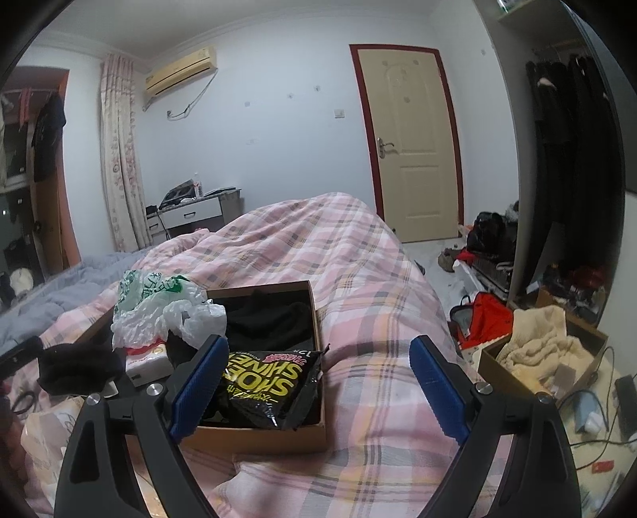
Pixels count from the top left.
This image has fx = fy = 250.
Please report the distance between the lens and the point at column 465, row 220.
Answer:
6.7 feet.
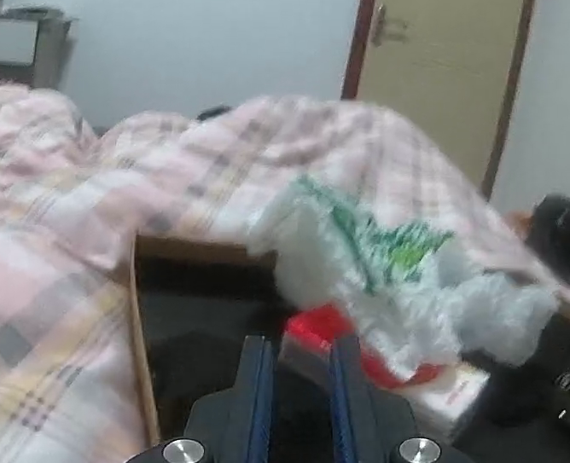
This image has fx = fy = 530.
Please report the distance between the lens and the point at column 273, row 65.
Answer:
7.1 feet.
